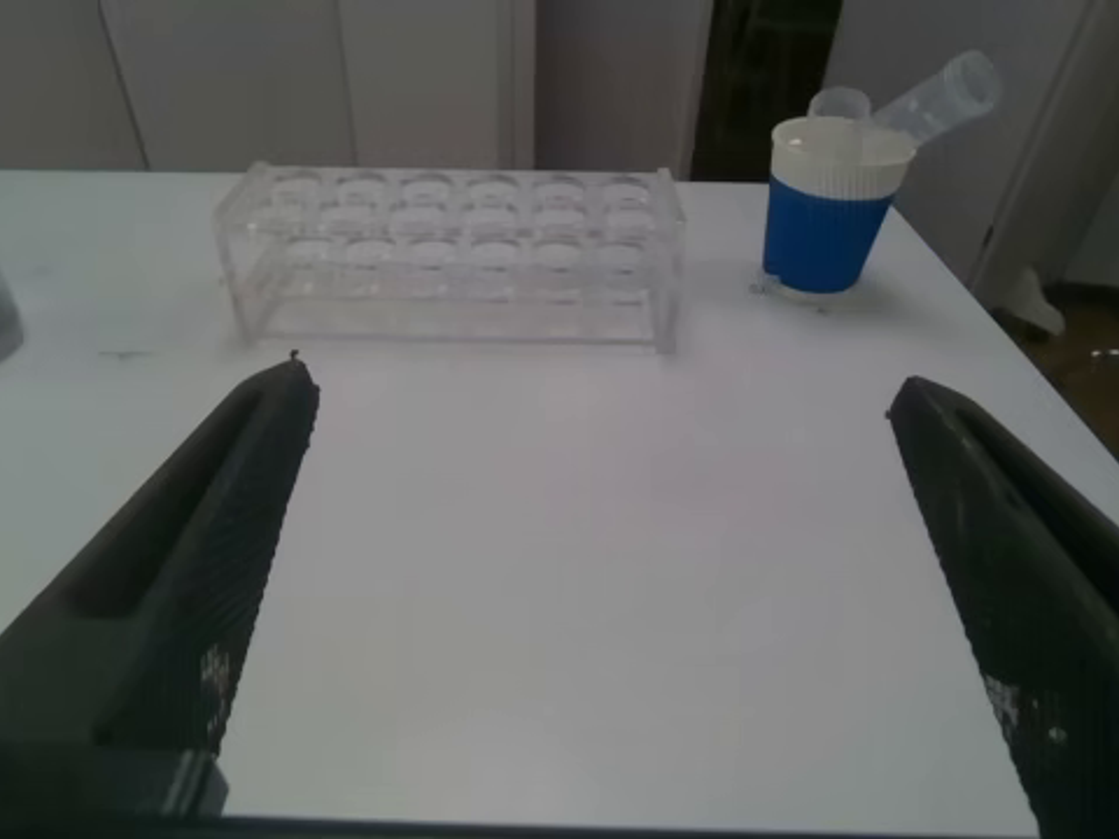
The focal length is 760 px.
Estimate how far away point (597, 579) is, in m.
0.297
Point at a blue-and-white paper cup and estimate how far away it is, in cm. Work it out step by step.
Pixel: (838, 171)
Edge pixels: (832, 292), (845, 120)
Size in the image = √((845 - 832)² + (292 - 120)²) = 172 px
Real size ≈ 9.7 cm
Depth = focal length × real size / size in the image = 760 × 9.7 / 172 = 42.9 cm
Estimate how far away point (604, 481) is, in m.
0.339
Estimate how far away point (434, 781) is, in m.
0.235
